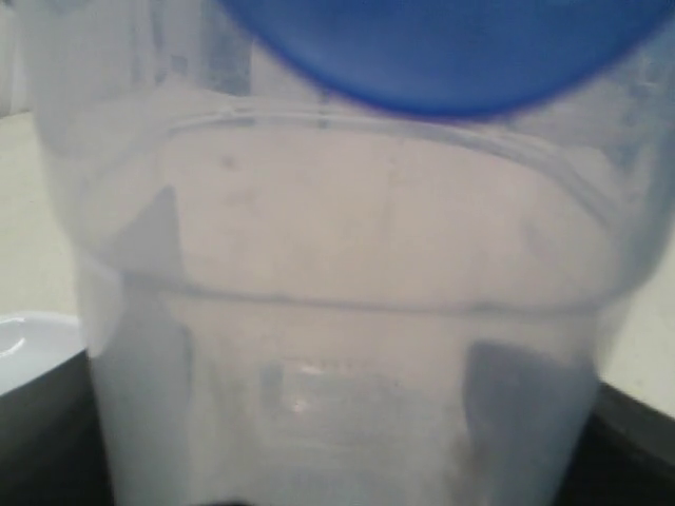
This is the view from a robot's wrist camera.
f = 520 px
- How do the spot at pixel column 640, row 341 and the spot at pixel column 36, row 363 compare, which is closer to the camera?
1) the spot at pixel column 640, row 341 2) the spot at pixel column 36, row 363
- 2) the spot at pixel column 36, row 363
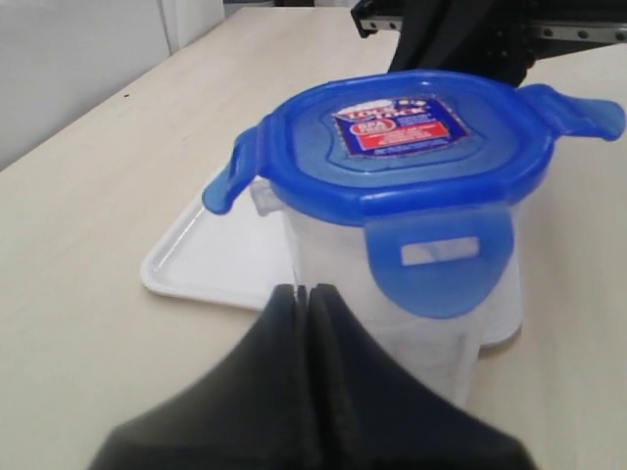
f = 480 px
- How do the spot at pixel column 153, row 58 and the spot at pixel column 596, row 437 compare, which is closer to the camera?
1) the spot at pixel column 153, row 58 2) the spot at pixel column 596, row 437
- 2) the spot at pixel column 596, row 437
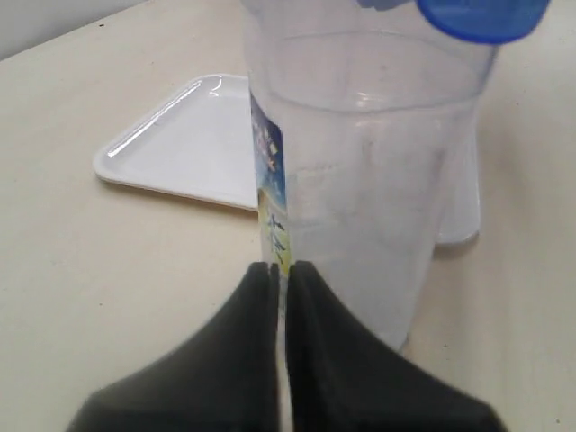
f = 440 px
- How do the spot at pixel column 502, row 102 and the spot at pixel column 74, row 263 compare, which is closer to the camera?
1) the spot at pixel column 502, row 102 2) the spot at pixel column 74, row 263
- 2) the spot at pixel column 74, row 263
